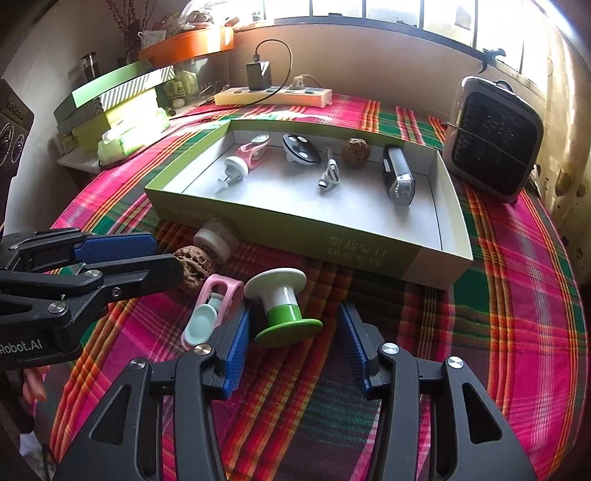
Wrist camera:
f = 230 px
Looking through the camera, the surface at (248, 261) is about 0.149 m away.
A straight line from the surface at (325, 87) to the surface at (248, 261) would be 0.548 m long.
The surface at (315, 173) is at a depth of 0.209 m.
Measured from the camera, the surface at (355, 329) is 0.090 m away.
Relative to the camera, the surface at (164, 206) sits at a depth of 0.159 m.
